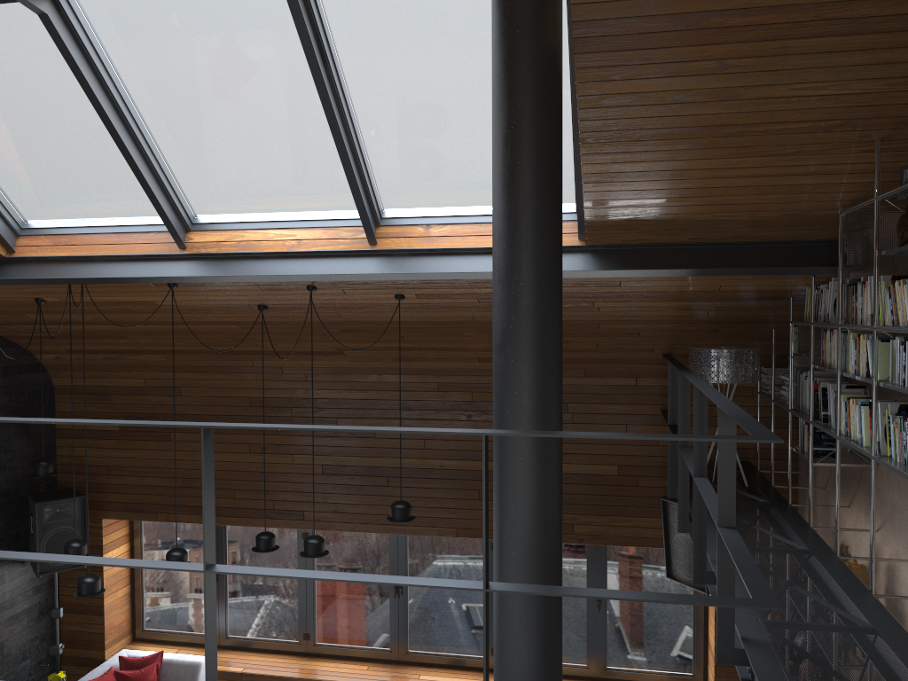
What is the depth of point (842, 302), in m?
4.436
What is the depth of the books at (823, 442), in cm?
480.9
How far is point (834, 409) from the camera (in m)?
4.484
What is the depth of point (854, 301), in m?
4.081
